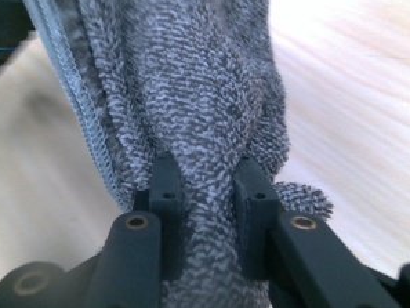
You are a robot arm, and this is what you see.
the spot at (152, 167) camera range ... 9 cm
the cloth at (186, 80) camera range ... 10 cm
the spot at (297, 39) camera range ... 26 cm
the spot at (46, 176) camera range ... 21 cm
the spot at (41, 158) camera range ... 22 cm
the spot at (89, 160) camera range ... 21 cm
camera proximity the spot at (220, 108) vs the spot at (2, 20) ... The spot at (220, 108)
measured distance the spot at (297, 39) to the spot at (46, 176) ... 23 cm
